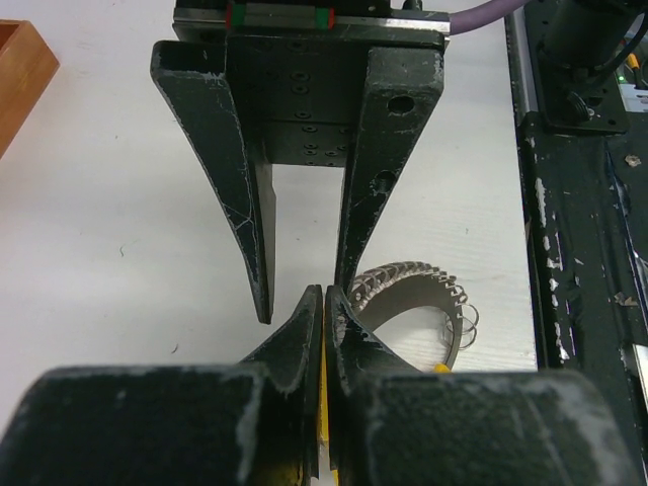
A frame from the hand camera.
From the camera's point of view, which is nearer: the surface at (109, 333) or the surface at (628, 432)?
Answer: the surface at (628, 432)
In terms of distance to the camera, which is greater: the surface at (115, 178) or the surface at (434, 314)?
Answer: the surface at (115, 178)
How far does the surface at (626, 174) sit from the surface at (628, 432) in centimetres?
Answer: 19.9 cm
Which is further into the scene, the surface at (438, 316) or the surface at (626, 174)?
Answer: the surface at (626, 174)
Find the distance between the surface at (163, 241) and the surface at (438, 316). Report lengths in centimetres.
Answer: 21.4 cm
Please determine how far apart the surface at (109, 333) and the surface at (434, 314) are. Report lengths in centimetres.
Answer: 22.6 cm
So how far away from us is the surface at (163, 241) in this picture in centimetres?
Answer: 30.7 cm
